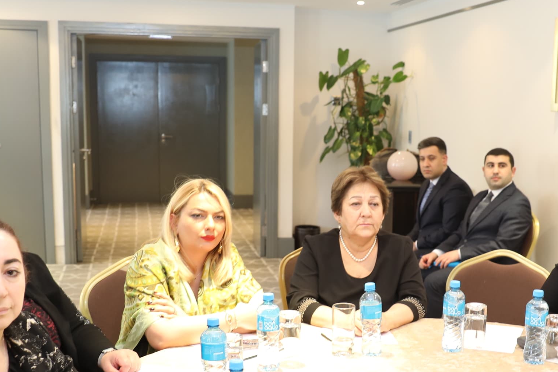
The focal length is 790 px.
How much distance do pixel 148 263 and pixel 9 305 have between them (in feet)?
4.26

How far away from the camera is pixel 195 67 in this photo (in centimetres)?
1458

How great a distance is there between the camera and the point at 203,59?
47.6 feet

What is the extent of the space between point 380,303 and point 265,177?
6.30 metres

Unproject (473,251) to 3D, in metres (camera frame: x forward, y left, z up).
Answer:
(5.61, -1.41, -0.48)

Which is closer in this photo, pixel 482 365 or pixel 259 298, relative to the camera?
pixel 482 365

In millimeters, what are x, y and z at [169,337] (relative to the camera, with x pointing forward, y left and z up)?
(2850, 388, -546)

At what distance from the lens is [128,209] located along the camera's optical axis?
13.8 m

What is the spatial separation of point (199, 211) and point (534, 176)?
3550mm

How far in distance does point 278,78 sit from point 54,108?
7.91ft

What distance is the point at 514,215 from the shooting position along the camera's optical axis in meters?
5.48

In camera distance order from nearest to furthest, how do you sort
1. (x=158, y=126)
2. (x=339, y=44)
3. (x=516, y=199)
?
(x=516, y=199) < (x=339, y=44) < (x=158, y=126)

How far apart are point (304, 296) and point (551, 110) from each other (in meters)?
3.13

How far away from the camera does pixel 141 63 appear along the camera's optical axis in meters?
14.5

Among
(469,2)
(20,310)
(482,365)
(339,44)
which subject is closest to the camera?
(20,310)

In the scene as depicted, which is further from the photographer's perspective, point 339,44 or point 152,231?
point 152,231

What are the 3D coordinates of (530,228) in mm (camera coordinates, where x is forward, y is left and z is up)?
(5456, -1784, -297)

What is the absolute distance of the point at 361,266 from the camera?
3.45 metres

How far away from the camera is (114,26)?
873 centimetres

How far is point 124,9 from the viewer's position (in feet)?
28.6

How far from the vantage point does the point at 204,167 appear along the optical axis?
49.0 ft

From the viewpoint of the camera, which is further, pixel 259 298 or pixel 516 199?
pixel 516 199

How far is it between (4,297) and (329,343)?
1.29 meters
